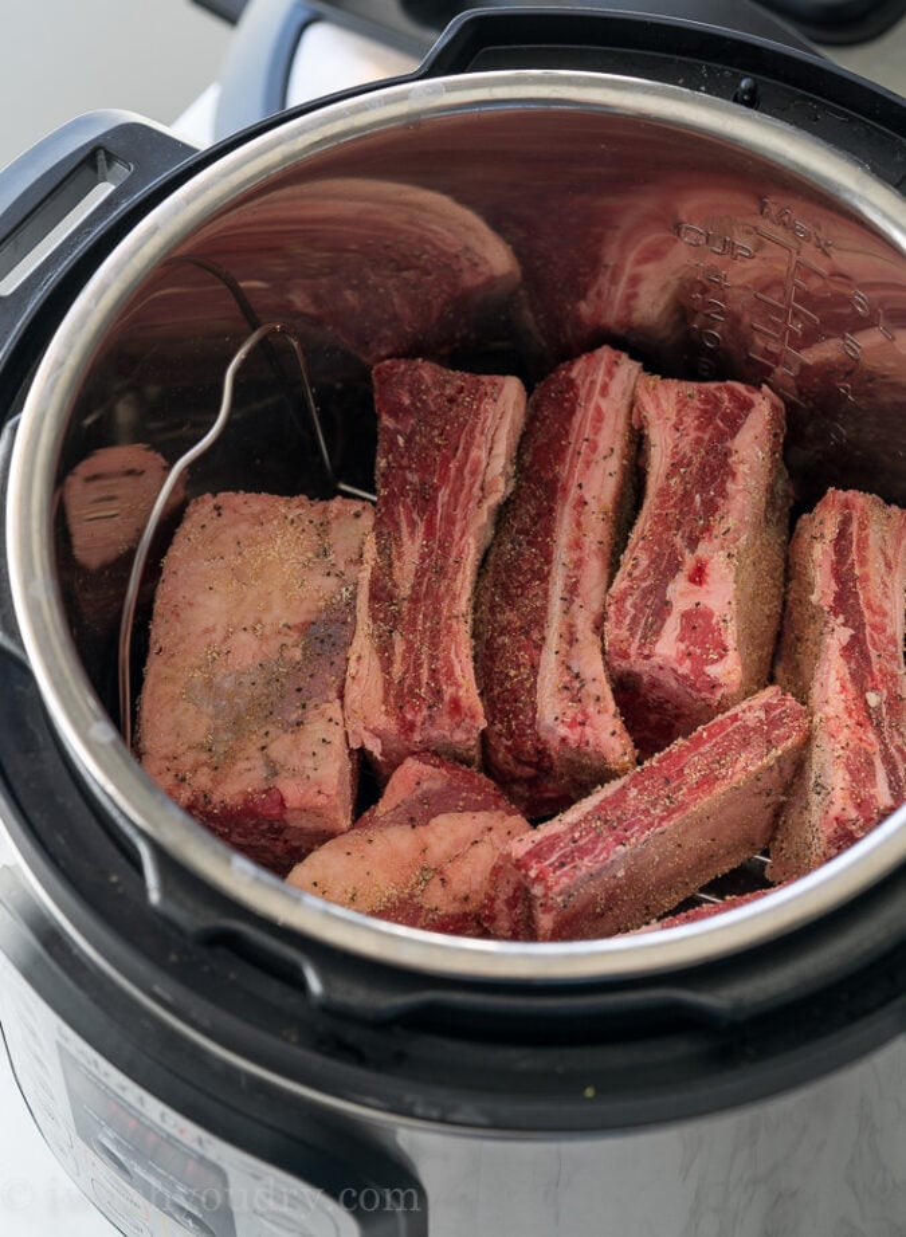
Query: Camera distance of the spot at (581, 836)? Round it.
Result: Estimated at 0.49m.
Query: The spot at (271, 993) and the red raw meat located at (560, 589): which of them is farther from the lens?
Result: The red raw meat located at (560, 589), by depth.
Query: how far apart the red raw meat located at (560, 589) and the spot at (19, 895)
Round it.
Result: Just about 0.17m.
Query: Work out how far the spot at (192, 992) is from the camera's viewpoint. Round it.
Result: I'd say 0.41m.
Query: Does the spot at (19, 895) sit beyond the 0.34m mark from the camera? Answer yes or no.
Result: yes
Query: I want to know how far the spot at (192, 992) is from the spot at (581, 836). Round it.
Result: I get 0.11m.
